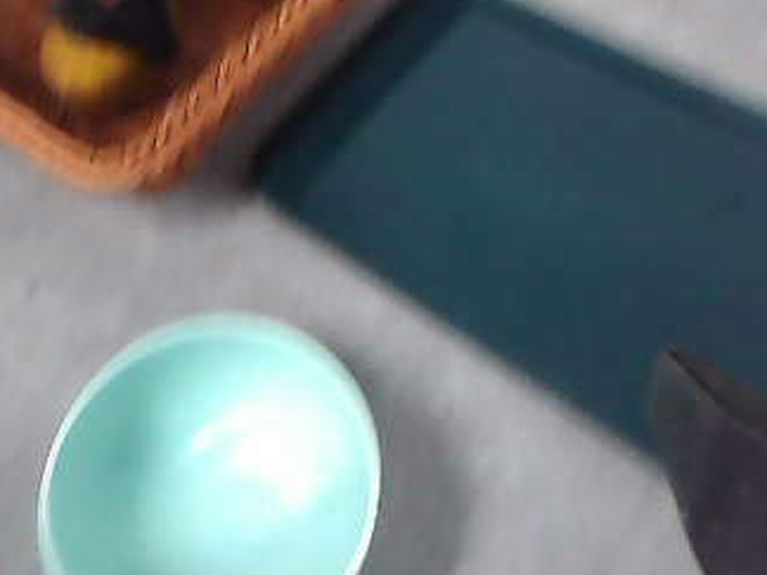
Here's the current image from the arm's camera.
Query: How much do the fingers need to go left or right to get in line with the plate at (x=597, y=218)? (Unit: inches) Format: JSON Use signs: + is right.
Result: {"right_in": 5.6}
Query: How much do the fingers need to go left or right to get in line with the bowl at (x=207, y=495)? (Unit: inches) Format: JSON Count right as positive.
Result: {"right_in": -0.8}
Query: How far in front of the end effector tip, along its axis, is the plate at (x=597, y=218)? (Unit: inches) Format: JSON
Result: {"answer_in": 11.9}
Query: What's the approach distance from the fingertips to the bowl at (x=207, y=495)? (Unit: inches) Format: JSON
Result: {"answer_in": 9.3}
